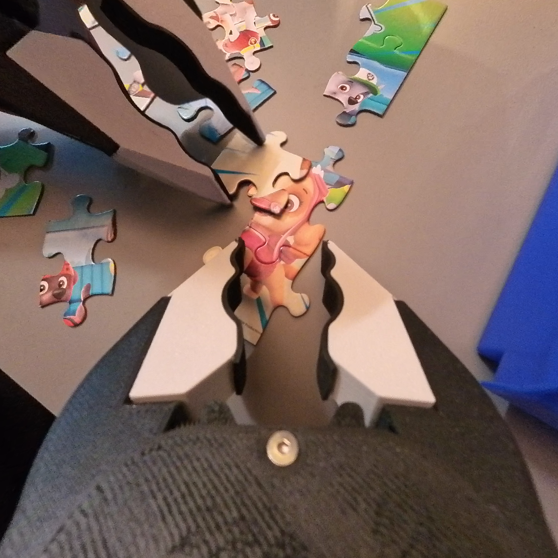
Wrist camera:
Question: Find out if the point at column 348, row 338 is farther than 170 mm from the camera
Write 1 for yes and 0 for no.
Answer: 0

Question: Is the point at column 112, row 229 less than 110 mm away from where the picture was taken? Write 1 for yes and 0 for no.
Answer: 0

Question: hey which is further back, the point at column 340, row 92 or the point at column 22, row 45
Answer: point at column 340, row 92

Question: Of the two, the point at column 27, row 466 and the point at column 530, row 342, which one is farther back?
Answer: point at column 27, row 466

Question: For this image, determine the depth of the point at column 294, row 271. Report lengths in mm. Just the number.
Answer: 153

Question: Distance between the point at column 340, row 92 and the point at column 27, row 466 please
Report lengths in mm. Just the number.
Answer: 314

